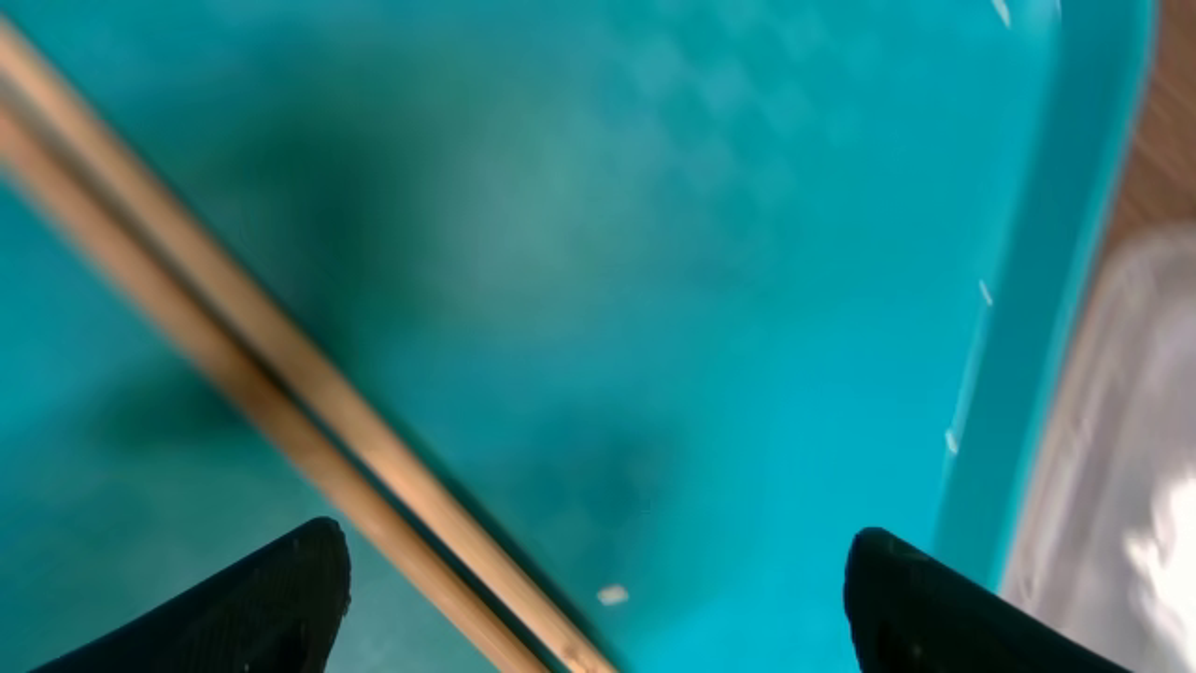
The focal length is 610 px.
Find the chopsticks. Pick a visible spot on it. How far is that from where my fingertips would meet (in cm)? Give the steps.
Where the fingertips would meet: at (593, 553), depth ≈ 9.5 cm
Chopsticks: at (223, 374), depth ≈ 11.6 cm
Ahead = object depth − fingertip depth = 11.6 − 9.5 = 2.1 cm
Right of the fingertips ≈ -7.1 cm
Down from the fingertips ≈ -2.7 cm
Total distance = √(ahead² + right² + down²) = √(2.1² + (-7.1)² + (-2.7)²) = 7.9 cm
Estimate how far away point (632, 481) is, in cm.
14.8
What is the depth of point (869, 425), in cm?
17.0
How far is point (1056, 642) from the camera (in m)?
0.061
